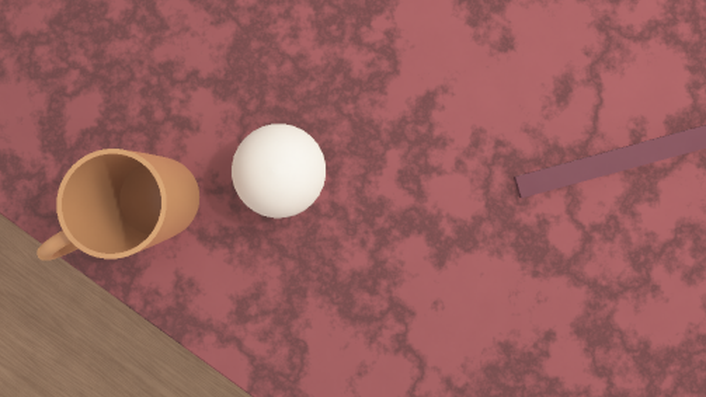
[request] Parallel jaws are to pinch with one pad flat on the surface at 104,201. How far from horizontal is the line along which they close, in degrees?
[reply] 1
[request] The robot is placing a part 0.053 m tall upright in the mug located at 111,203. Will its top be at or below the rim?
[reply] Yes
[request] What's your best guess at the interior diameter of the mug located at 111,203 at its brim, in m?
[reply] 0.064
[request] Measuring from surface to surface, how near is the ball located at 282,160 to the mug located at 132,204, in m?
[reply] 0.035
